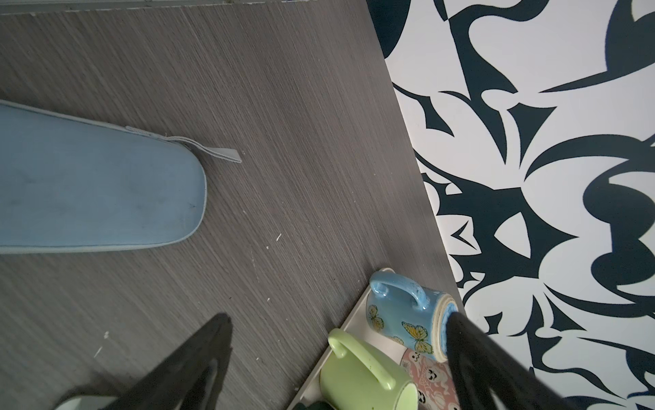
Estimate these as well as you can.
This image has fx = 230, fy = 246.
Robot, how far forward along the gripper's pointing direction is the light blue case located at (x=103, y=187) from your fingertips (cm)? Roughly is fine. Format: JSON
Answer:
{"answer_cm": 8}
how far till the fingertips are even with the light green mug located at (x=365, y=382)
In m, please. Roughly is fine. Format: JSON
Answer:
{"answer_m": 0.09}
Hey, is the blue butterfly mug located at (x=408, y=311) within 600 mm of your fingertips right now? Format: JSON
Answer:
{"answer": true}
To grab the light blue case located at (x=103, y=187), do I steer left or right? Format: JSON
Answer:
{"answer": "left"}
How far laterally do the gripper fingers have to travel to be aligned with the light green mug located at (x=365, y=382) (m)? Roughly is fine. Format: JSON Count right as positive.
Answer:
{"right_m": 0.04}
